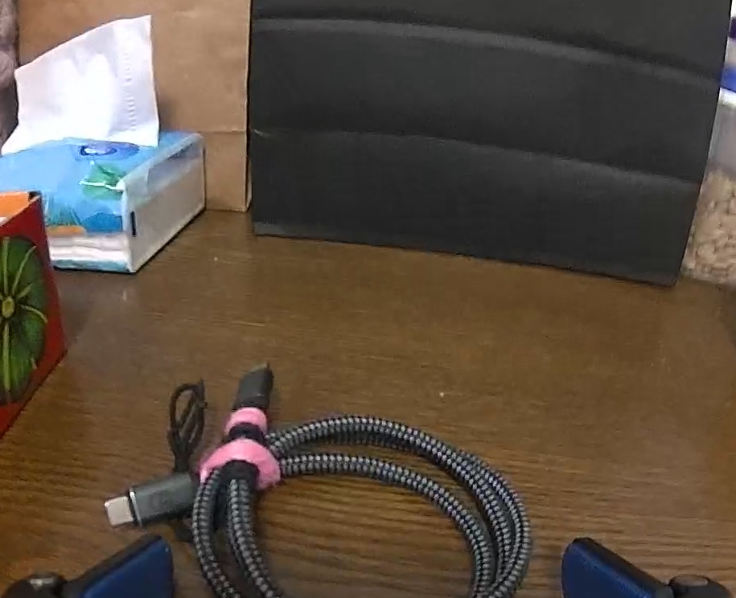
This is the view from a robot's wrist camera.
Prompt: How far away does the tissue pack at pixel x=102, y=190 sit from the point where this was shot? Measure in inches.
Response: Its depth is about 11.1 in.

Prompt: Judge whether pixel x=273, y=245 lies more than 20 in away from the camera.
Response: nope

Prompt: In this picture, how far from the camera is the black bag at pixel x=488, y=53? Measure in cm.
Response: Approximately 29.3 cm.

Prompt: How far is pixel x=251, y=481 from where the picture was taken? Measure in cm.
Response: Pixel x=251, y=481 sits about 15.6 cm away.

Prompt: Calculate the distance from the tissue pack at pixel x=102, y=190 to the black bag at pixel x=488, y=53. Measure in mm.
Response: approx 209 mm

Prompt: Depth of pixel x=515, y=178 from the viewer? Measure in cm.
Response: 31.7 cm, roughly.

